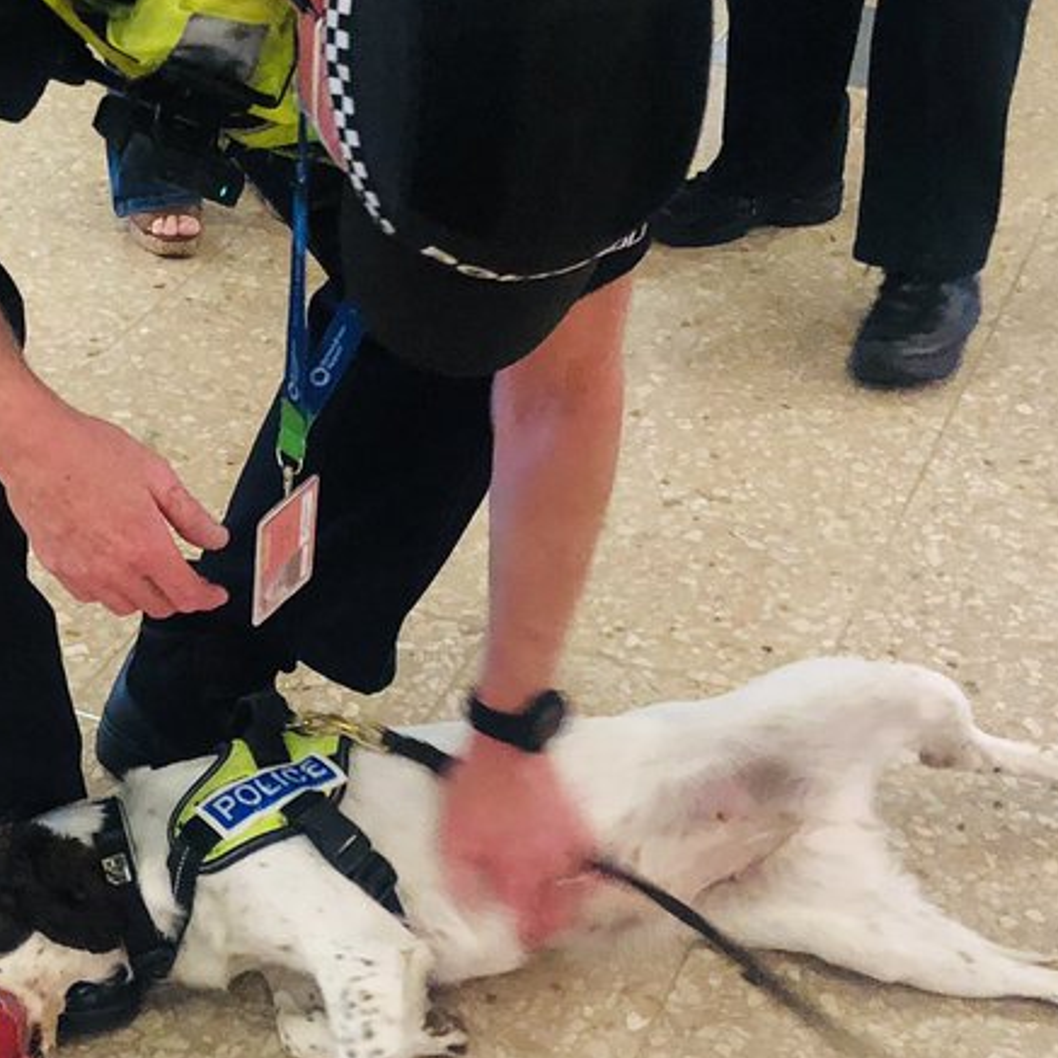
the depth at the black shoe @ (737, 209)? 107.0 inches.
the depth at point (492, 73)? 49.1 inches.
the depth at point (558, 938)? 73.7 inches.
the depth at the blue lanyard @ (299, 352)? 64.5 inches.
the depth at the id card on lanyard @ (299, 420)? 64.3 inches.
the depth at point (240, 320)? 102.0 inches.
